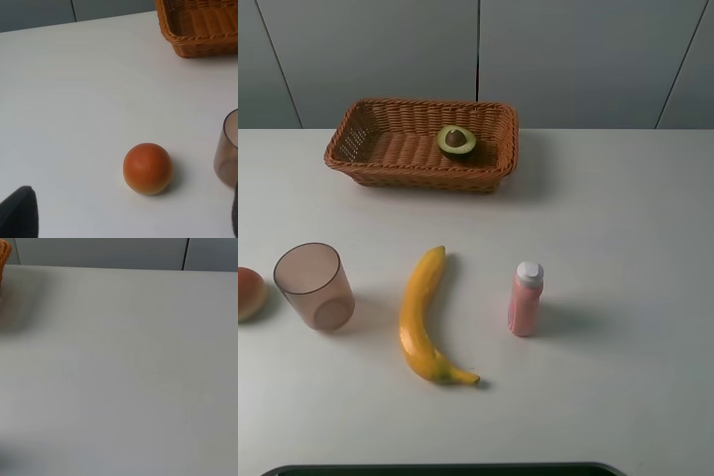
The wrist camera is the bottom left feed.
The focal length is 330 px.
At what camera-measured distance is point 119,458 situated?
1.278ft

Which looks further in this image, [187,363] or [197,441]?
[187,363]

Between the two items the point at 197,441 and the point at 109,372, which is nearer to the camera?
the point at 197,441

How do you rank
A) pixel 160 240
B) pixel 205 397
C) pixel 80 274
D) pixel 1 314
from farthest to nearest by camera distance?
1. pixel 160 240
2. pixel 80 274
3. pixel 1 314
4. pixel 205 397

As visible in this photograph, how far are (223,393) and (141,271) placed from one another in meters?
0.314

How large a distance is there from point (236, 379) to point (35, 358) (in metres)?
0.297

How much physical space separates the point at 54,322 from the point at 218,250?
0.428 metres

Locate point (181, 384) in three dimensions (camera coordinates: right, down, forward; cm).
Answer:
(8.9, 4.0, 46.9)

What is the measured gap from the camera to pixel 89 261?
30.77 inches

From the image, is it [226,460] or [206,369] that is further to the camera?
[206,369]

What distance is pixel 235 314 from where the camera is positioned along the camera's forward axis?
0.580 metres

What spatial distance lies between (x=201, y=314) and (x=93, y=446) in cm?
31.0

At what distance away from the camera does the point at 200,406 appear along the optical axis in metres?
0.445

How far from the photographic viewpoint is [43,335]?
20.72 inches

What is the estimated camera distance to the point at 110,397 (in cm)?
44.8

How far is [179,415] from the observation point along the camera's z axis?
0.434 m

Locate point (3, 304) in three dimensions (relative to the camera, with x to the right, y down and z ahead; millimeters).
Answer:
(-202, -91, 574)

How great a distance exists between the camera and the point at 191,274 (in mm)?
657

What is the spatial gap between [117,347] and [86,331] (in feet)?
0.201

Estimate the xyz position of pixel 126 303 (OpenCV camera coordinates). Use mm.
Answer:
(14, -97, 591)

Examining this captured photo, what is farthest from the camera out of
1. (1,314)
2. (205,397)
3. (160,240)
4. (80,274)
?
(160,240)

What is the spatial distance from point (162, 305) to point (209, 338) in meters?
0.106

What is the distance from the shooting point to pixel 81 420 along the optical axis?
0.423 metres
